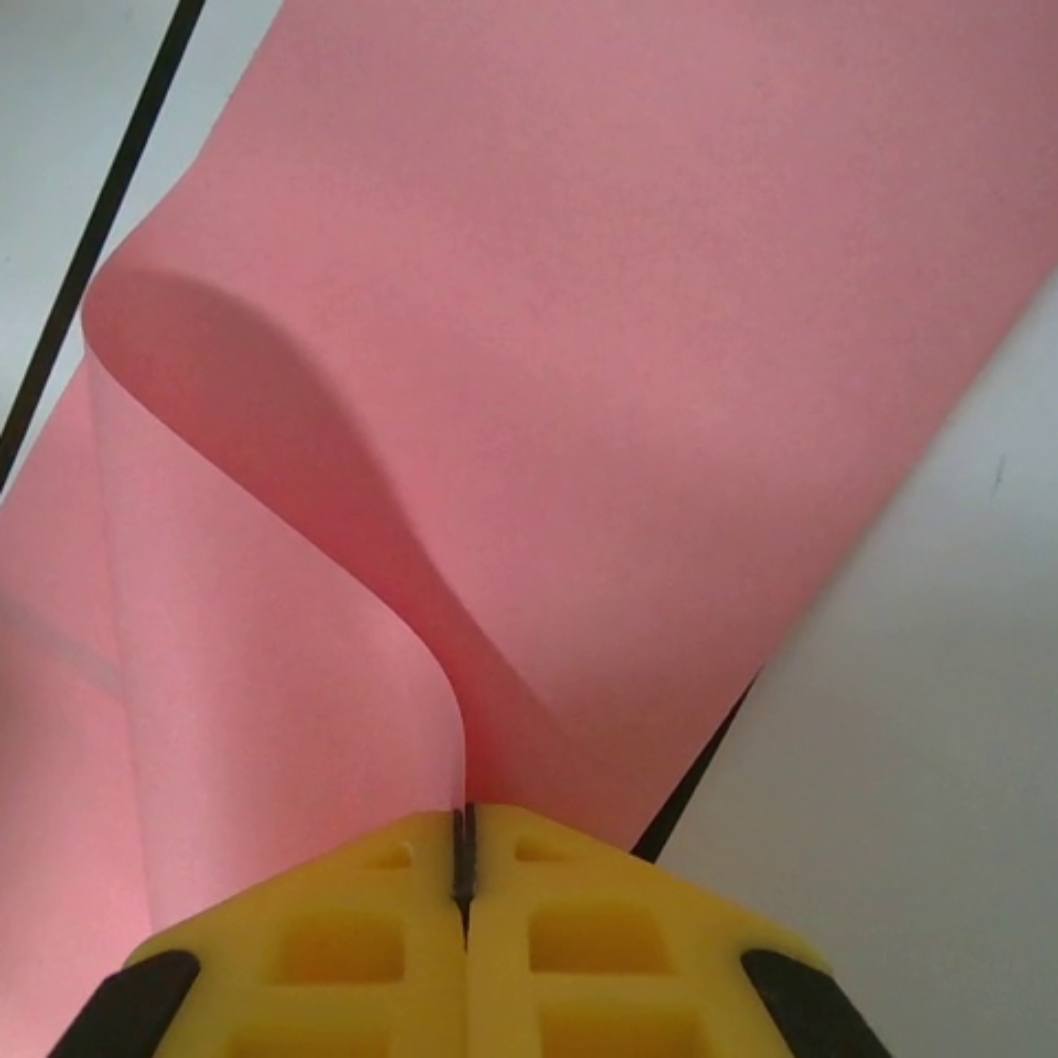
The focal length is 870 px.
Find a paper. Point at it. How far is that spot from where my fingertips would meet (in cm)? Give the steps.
Where the fingertips would meet: at (465, 859), depth ≈ 9.3 cm
Paper: at (532, 336), depth ≈ 10.1 cm
Forward = object depth − fingertip depth = 10.1 − 9.3 = 0.8 cm
Right of the fingertips ≈ 0.8 cm
Down from the fingertips ≈ -5.8 cm
Straight-line distance = √(forward² + right² + down²) = √(0.8² + 0.8² + (-5.8)²) = 5.9 cm
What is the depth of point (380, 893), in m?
0.071
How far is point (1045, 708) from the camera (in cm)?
8.6
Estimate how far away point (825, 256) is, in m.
0.092
